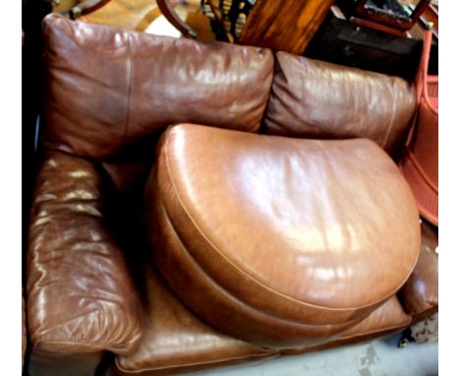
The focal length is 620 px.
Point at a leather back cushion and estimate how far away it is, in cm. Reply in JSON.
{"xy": [143, 86], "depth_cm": 208.5}
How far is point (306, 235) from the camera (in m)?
1.922
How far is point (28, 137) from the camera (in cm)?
224.8
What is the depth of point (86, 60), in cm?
202.1
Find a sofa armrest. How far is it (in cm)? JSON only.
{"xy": [78, 267], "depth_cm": 187.1}
